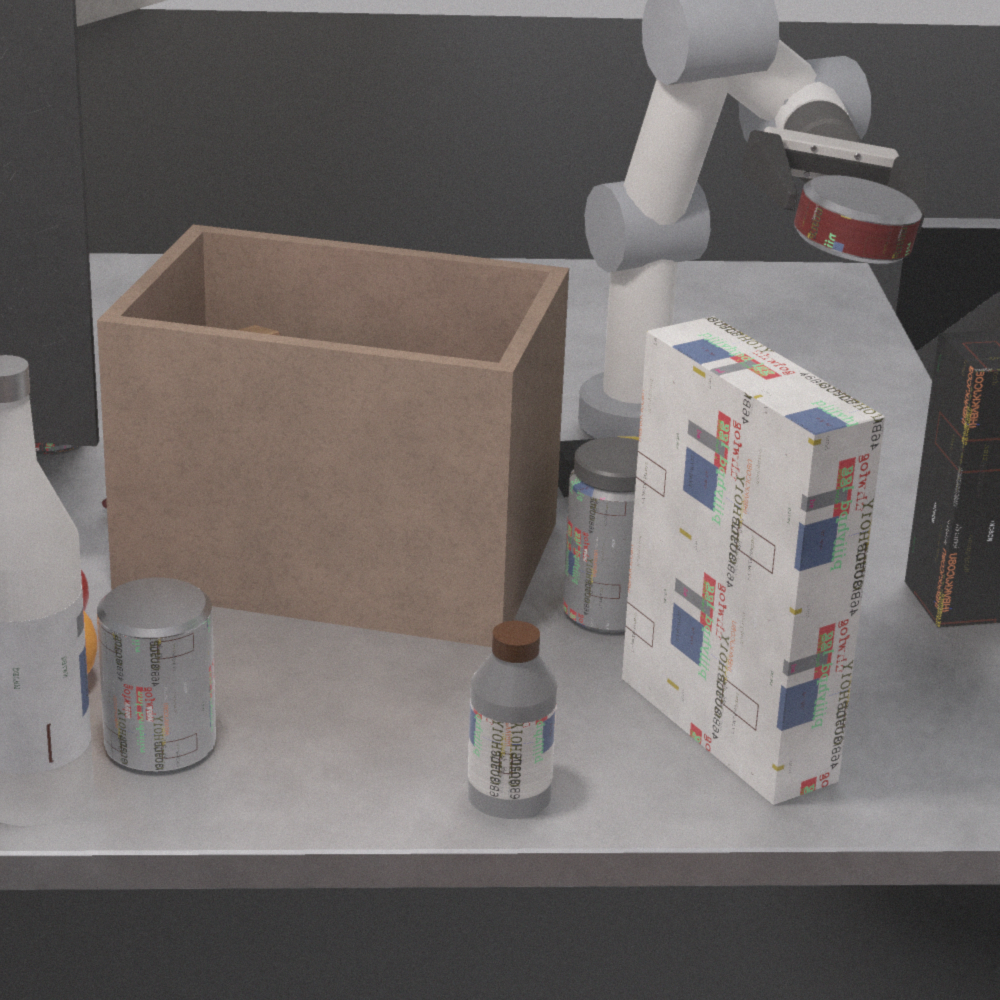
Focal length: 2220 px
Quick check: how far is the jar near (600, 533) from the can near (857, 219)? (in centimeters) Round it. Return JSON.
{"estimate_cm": 29}
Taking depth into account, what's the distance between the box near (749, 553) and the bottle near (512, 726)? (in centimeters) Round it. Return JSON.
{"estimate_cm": 19}
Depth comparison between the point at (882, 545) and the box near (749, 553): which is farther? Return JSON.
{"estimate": "point at (882, 545)"}
